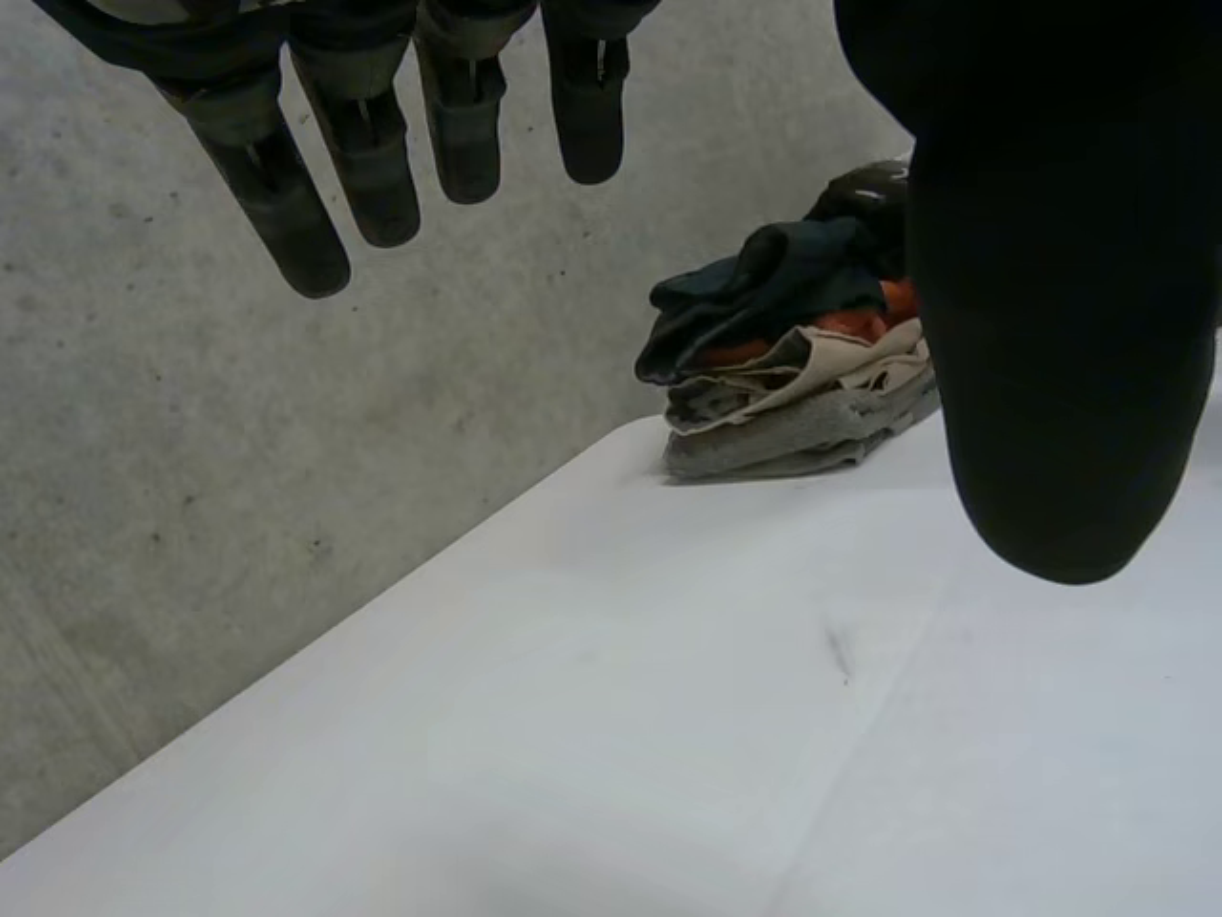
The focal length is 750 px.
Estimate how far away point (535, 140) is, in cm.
92.5
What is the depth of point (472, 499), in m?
0.832
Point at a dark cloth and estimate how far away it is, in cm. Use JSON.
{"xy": [795, 272], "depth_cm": 59.7}
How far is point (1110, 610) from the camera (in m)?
0.331
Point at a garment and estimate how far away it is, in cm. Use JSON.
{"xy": [825, 430], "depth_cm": 55.2}
